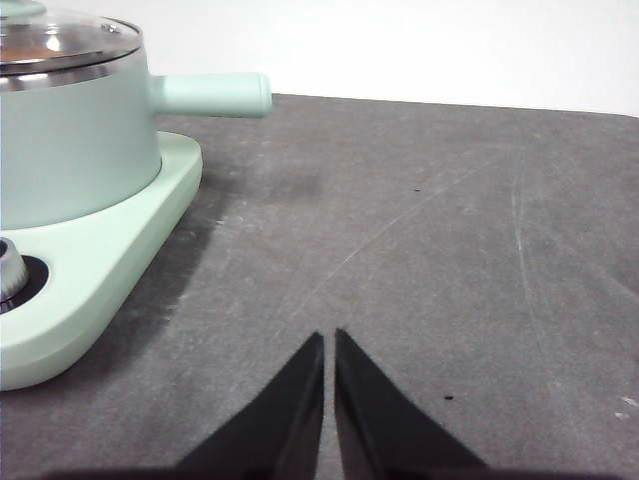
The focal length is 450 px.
The estimated distance from pixel x=401, y=400 to the steamer seen at x=75, y=130 is 0.249 metres.
The steamer seen at x=75, y=130 lies at roughly 0.256 metres from the camera.
Going straight from pixel x=260, y=178 to pixel x=190, y=92 covers 0.155 metres.
